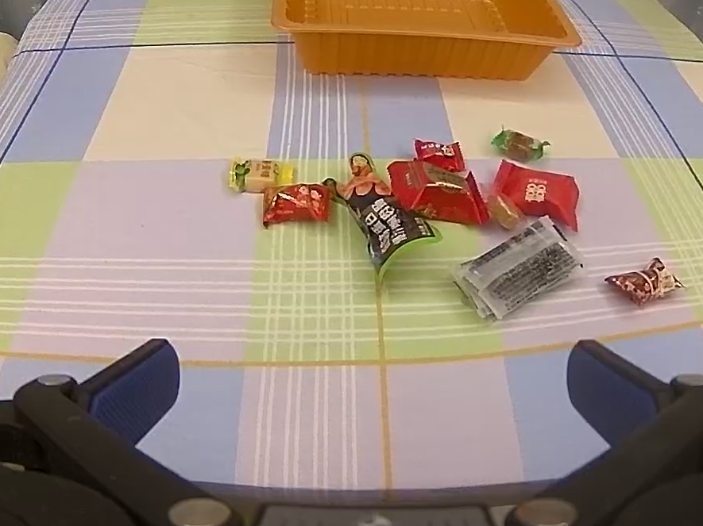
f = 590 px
Input: If a marble started at the dark red candy located at [643, 282] and rolled straight toward the right edge of the photo, would it cross the photo's centre line?
Output: No
Input: For someone opposite the camera, to bring the dark pouch closer to the green candy located at [519, 144], should I say move it to your right or left?
Output: Left
Input: Suppose the dark pouch is centered in the frame; which way should the camera turn to center the dark red candy located at [643, 282] instead, left or right?
Output: Right
